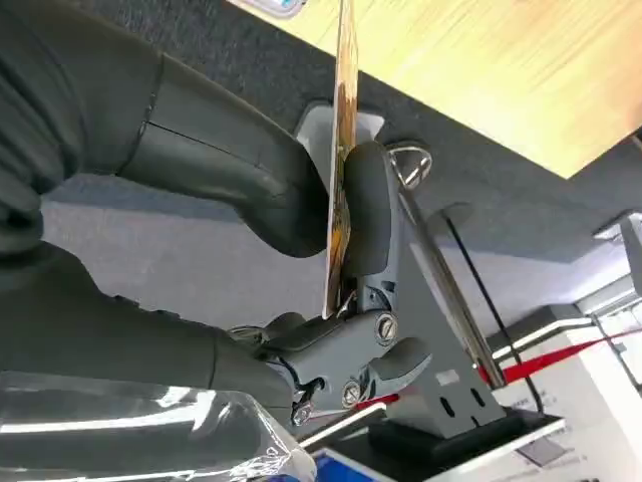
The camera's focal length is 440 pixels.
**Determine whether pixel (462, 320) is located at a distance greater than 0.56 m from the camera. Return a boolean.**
true

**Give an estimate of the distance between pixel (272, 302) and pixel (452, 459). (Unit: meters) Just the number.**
1.568

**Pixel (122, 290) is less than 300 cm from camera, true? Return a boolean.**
true

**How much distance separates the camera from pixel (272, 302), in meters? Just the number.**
2.317

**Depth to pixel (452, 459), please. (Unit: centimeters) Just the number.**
84.0

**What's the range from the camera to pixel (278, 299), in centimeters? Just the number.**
231.1

